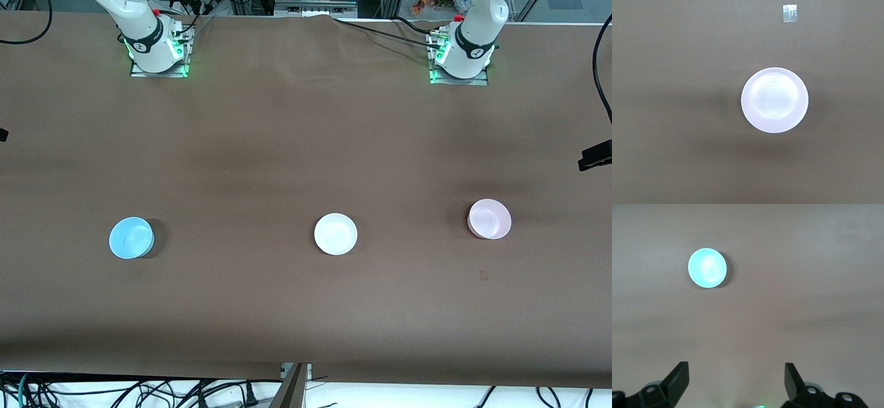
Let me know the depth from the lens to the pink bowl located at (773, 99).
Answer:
21.9 in
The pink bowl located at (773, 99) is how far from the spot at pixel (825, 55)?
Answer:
5.0 in
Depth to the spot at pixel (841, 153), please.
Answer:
22.7 in
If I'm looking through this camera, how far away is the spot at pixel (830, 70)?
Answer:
21.4 in
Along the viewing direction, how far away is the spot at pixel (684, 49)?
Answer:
21.5 in
